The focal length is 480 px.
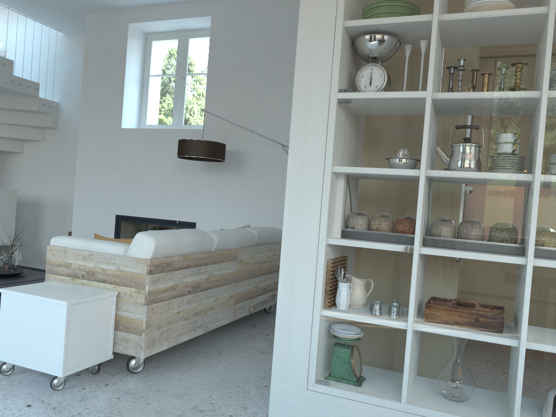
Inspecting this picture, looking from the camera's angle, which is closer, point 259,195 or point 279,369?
point 279,369

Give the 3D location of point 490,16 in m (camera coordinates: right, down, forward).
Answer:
(0.89, -0.83, 2.03)

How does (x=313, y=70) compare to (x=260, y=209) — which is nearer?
(x=313, y=70)

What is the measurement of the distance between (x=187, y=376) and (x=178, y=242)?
0.81 metres

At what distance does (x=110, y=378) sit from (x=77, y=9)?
479 centimetres

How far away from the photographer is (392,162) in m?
2.17

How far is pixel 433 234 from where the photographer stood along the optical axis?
2104 millimetres

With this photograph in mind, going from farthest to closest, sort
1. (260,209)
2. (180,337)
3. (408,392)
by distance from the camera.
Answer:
(260,209) > (180,337) > (408,392)

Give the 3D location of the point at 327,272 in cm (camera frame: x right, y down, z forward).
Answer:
(24, 28, 229)

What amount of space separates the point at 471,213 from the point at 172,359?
2121 millimetres

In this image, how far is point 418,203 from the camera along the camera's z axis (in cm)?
211

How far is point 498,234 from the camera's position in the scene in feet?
6.58

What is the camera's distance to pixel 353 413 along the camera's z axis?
2.22 metres

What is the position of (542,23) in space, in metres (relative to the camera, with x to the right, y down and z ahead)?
(1.07, -0.78, 1.95)

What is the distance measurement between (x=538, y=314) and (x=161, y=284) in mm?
1982

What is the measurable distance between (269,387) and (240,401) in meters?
0.28

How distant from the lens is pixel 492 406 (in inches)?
79.1

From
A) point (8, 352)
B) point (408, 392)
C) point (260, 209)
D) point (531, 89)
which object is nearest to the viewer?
point (531, 89)

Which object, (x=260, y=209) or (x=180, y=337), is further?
(x=260, y=209)

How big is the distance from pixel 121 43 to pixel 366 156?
449 cm

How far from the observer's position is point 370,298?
2208 mm

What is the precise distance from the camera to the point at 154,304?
111 inches

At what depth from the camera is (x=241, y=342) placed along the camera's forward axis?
367 centimetres
